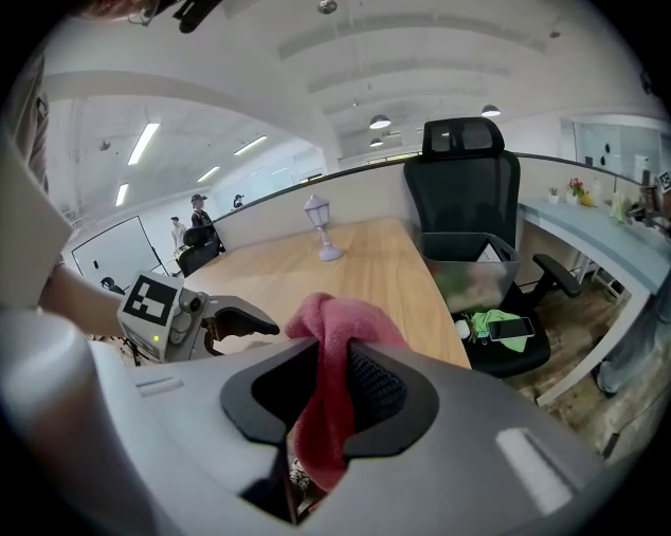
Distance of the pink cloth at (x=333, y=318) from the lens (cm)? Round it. 10 cm
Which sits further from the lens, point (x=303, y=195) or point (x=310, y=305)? point (x=303, y=195)
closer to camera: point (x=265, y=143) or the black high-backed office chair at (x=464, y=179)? the black high-backed office chair at (x=464, y=179)
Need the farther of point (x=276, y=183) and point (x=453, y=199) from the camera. point (x=276, y=183)
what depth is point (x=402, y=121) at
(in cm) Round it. 420 cm
